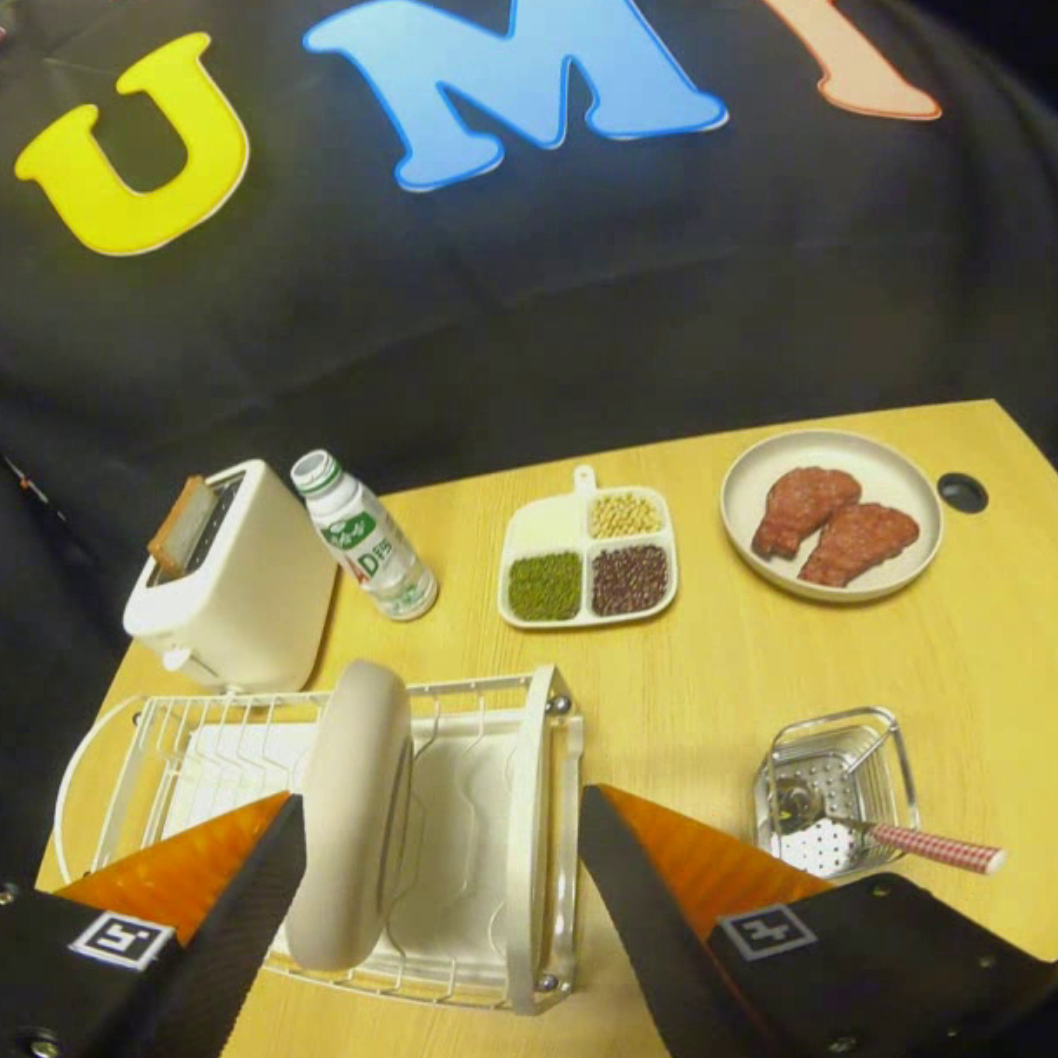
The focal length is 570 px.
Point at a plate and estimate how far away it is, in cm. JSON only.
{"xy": [893, 484], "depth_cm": 40.0}
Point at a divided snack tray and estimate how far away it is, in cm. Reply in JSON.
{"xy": [545, 531], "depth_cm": 53.9}
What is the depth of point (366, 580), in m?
0.488
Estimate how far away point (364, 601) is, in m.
0.581
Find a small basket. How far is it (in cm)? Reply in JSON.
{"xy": [839, 754], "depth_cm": 27.4}
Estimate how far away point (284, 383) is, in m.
0.627
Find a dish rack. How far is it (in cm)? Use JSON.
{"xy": [475, 940], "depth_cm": 28.6}
